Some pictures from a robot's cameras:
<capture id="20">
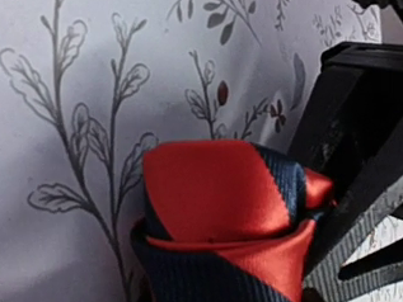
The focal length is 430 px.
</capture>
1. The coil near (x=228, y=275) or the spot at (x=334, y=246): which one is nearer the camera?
The coil near (x=228, y=275).
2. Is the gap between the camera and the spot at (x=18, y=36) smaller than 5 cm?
No.
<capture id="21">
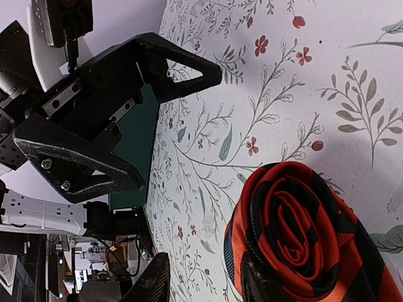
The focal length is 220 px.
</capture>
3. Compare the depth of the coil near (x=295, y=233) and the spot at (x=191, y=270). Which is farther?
The spot at (x=191, y=270).
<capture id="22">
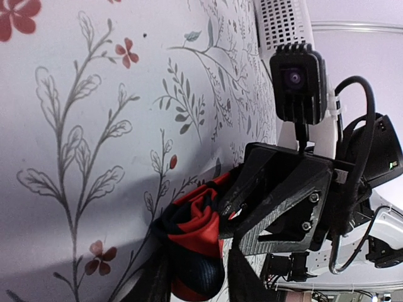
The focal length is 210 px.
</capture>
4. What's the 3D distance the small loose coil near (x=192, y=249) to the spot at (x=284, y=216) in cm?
9 cm.
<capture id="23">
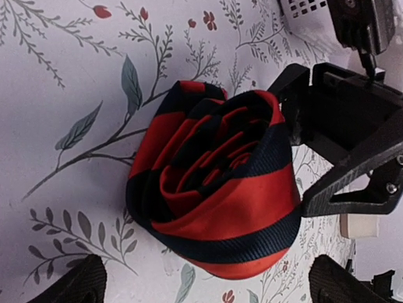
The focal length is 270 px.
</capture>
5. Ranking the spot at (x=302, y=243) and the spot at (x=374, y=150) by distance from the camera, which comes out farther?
The spot at (x=302, y=243).
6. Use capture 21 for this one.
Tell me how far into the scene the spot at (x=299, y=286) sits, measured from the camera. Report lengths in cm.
6 cm.
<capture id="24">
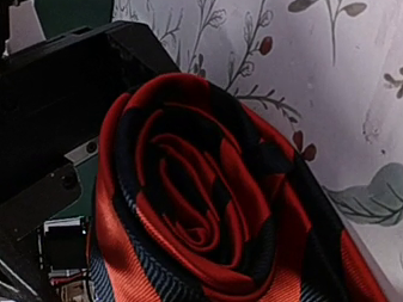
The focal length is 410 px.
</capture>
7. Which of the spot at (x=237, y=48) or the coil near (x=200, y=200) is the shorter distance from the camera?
The coil near (x=200, y=200).
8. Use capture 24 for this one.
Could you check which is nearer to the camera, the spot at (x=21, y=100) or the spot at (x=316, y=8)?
The spot at (x=316, y=8).
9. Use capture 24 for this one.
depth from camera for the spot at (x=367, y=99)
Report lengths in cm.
9 cm.
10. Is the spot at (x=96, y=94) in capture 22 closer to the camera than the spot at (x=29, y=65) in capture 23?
Yes.
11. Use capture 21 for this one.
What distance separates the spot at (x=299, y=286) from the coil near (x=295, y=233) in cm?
2 cm.
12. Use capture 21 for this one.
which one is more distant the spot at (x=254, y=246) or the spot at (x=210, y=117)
The spot at (x=210, y=117).
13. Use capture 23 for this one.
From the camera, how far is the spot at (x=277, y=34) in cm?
29 cm.
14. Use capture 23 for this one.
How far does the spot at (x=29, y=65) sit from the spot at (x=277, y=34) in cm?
28 cm.
